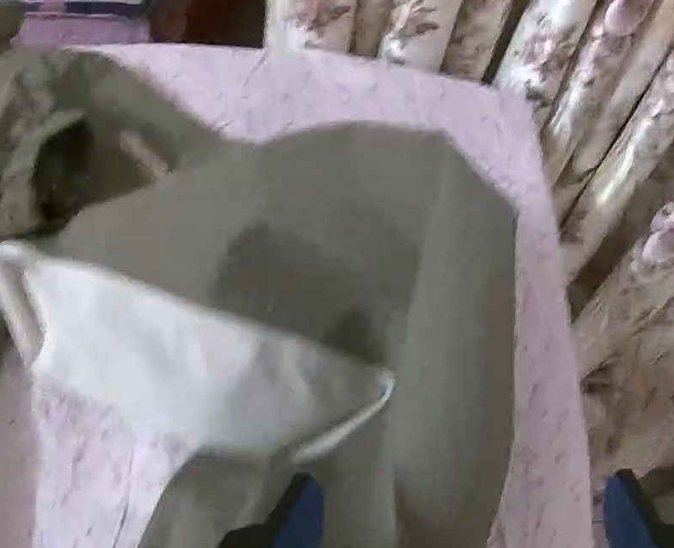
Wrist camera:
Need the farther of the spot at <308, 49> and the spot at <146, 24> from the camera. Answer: The spot at <146, 24>.
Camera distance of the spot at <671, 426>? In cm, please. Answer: 62cm.
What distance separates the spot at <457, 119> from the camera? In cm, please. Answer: 40cm.
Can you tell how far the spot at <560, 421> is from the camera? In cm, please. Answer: 25cm.
